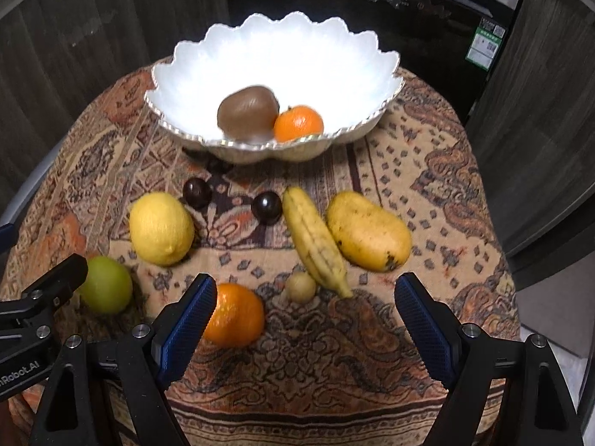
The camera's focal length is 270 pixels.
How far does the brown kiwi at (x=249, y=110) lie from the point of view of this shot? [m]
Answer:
0.230 m.
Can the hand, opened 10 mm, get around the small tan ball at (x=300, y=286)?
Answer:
No.
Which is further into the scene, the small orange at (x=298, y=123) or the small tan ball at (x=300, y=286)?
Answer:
The small orange.
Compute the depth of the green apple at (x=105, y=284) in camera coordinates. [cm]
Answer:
15.1 cm.
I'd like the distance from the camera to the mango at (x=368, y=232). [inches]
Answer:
7.3 in.
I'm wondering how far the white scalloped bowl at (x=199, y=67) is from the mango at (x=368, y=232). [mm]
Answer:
302 mm.
